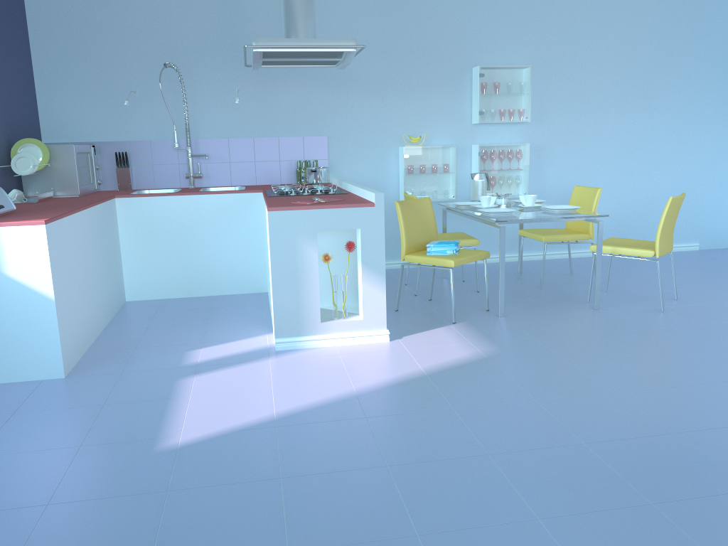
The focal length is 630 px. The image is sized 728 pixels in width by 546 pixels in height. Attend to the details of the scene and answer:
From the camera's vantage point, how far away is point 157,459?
7.16 ft

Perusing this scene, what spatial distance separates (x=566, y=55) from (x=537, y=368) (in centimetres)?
340

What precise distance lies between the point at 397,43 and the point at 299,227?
98.5 inches

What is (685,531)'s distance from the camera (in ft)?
5.61

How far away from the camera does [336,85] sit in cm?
503

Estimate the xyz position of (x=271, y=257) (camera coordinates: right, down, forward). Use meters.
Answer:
(-0.47, -0.08, 3.22)

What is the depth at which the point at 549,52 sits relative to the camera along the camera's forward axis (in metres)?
5.28

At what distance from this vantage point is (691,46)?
5.49 meters

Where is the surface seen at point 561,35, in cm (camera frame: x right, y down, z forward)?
(165, -199, 527)

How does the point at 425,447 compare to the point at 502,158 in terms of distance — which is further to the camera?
the point at 502,158

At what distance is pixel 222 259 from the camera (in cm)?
454

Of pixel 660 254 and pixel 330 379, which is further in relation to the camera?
pixel 660 254

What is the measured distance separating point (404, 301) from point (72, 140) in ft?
9.20

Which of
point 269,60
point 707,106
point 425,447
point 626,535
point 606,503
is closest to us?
point 626,535

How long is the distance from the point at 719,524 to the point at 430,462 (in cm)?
85

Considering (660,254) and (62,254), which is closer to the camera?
(62,254)

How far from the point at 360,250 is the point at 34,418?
5.49 ft

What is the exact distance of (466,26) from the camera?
5.12m

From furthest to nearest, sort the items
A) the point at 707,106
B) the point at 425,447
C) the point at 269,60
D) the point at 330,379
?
the point at 707,106 > the point at 269,60 > the point at 330,379 > the point at 425,447

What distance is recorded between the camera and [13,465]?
85.4 inches

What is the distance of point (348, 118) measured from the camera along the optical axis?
509 centimetres

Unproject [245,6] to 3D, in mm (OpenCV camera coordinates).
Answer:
(-901, -2032, 4799)

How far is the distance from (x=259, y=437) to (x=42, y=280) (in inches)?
53.3
